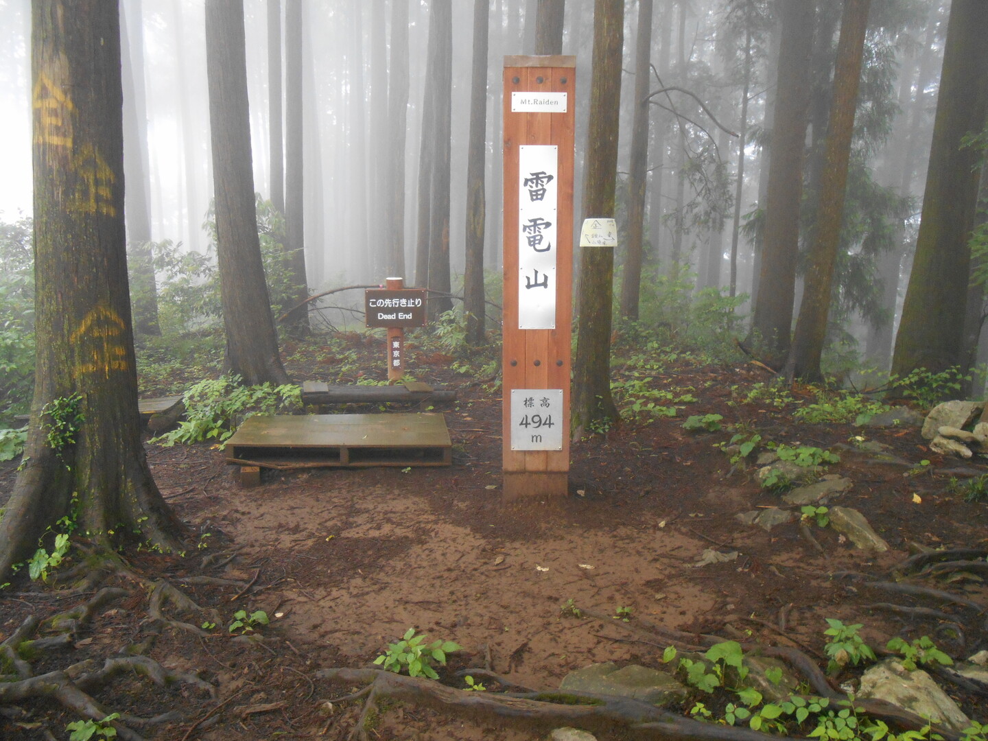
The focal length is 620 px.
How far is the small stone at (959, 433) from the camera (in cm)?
529.7
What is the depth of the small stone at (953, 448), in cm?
526.6
